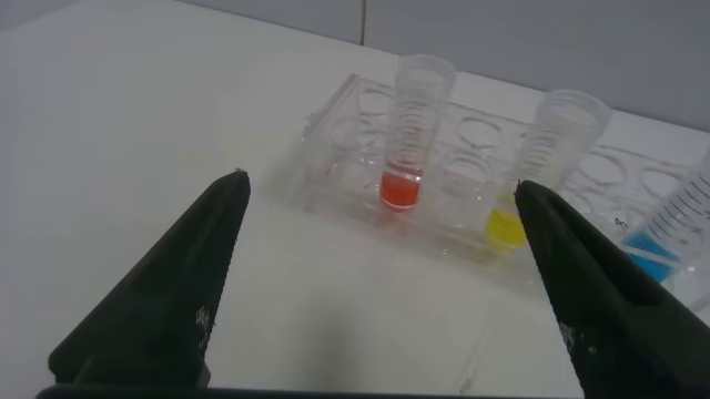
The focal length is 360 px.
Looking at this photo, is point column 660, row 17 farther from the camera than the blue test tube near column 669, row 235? yes
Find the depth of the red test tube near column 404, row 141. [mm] The red test tube near column 404, row 141 sits about 217 mm away.
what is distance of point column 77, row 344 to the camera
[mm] Depth: 64 mm.
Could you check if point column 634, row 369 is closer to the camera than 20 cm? yes
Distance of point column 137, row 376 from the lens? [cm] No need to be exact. 6 cm or so.
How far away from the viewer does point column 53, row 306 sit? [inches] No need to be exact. Somewhere near 9 in.
